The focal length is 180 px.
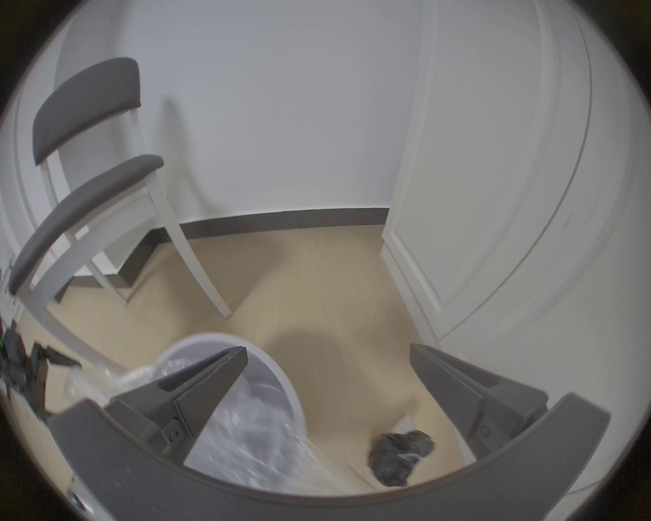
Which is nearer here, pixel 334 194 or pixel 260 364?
pixel 260 364

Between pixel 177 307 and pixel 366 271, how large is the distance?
2.220 feet

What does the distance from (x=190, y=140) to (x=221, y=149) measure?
0.129 m

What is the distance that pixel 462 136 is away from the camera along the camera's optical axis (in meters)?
0.223

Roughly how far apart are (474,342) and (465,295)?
0.301 feet

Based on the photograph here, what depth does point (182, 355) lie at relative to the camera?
0.186 metres

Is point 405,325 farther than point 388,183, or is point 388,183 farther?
point 388,183

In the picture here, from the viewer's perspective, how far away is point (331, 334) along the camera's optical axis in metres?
0.456

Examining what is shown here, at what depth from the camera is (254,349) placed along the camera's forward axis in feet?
0.648

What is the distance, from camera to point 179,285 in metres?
0.540

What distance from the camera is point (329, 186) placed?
681mm

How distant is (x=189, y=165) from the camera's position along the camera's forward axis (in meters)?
0.512

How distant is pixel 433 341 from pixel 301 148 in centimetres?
73.0

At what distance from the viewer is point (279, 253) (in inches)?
26.84

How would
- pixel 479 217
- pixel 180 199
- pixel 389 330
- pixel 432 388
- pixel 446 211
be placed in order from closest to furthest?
pixel 432 388
pixel 479 217
pixel 446 211
pixel 389 330
pixel 180 199

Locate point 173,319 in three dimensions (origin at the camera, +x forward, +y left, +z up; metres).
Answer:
(0.443, 0.492, -0.190)

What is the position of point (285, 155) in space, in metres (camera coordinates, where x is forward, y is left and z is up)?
(0.570, 0.141, 0.380)

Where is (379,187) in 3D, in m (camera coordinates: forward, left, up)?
(0.707, -0.239, 0.319)

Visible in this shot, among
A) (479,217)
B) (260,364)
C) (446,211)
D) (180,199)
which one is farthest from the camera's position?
(180,199)

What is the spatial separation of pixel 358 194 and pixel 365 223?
158 millimetres

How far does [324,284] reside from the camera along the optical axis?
0.580 m

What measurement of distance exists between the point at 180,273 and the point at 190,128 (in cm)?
54.5

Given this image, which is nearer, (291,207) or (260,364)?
(260,364)
